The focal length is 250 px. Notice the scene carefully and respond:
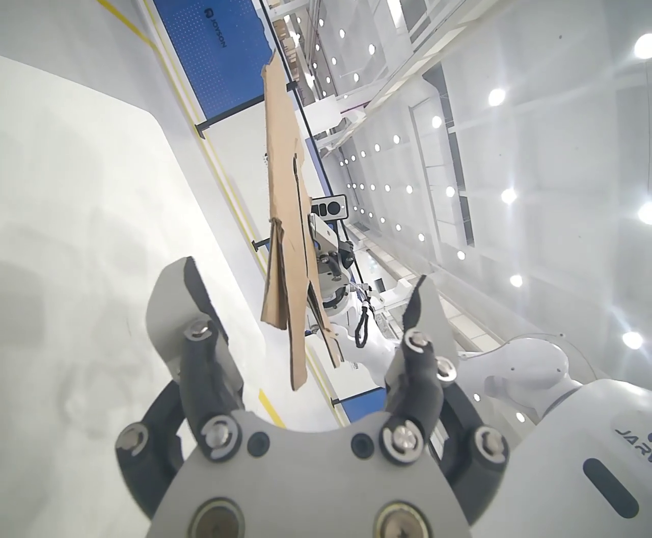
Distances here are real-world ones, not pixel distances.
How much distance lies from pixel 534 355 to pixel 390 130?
254.44 inches

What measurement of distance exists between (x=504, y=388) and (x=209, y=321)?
59.9cm

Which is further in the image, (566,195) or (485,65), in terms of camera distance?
(485,65)

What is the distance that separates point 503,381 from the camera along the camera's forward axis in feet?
1.505

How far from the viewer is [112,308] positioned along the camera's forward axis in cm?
24.8

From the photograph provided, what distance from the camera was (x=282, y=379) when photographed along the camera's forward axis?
2.418 metres

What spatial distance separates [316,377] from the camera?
12.111 ft

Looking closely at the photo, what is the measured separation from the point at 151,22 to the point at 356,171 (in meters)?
5.485

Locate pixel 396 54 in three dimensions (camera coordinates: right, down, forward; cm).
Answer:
(159.6, -410.1, 433.4)

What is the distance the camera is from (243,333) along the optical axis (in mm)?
560

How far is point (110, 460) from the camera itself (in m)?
0.189

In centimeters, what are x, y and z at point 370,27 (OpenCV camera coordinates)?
(119.5, -496.3, 460.9)

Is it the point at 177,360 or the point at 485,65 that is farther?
the point at 485,65

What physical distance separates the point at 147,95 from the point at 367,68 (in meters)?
5.174

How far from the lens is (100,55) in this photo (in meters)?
1.324

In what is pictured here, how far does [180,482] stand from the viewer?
0.164ft

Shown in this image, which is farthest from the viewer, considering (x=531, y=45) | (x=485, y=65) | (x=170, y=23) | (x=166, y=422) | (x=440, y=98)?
(x=440, y=98)

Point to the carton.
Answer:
[284, 240]
